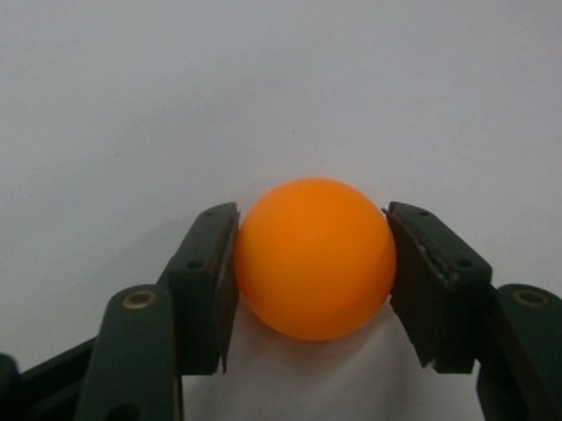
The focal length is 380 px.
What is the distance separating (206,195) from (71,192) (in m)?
0.04

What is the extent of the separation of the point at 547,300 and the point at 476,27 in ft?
0.52

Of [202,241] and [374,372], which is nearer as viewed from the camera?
[202,241]

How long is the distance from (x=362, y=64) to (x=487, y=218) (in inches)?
3.15

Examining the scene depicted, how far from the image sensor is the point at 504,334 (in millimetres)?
60

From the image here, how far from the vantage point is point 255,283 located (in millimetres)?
81

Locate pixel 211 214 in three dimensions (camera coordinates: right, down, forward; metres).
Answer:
(-0.017, 0.001, 0.095)

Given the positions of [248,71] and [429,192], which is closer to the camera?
[429,192]

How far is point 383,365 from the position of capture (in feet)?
0.34

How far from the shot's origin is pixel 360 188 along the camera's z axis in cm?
13.1

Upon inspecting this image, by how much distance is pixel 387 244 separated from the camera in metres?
0.08

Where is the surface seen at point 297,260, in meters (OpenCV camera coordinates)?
(0.003, 0.010, 0.075)

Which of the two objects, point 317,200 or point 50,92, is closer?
point 317,200

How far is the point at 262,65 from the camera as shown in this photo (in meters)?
0.15

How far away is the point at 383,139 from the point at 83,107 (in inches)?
4.38

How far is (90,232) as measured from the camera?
0.12 m

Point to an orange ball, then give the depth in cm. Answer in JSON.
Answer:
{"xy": [313, 258], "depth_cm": 7.4}

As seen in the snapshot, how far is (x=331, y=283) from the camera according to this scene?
0.247 ft
